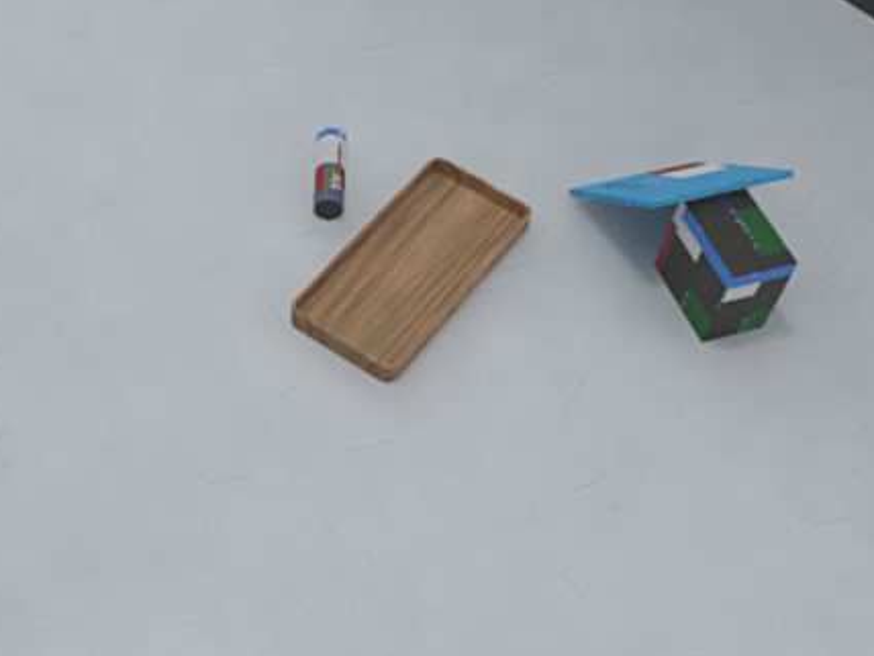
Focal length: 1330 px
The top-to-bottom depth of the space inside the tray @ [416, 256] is 0.01 m.
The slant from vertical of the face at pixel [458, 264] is 90 deg.
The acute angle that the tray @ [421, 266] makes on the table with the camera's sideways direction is 57 deg.
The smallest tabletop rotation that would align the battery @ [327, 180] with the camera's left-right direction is 89 deg.
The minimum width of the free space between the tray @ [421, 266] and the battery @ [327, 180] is 0.02 m.
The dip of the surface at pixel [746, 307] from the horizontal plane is 90 deg.
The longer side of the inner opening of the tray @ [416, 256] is 0.15 m.
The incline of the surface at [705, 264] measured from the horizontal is 90 deg.
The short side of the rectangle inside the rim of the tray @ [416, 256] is 0.07 m.
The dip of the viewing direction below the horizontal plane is 52 deg.
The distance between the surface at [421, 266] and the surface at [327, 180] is 0.08 m.
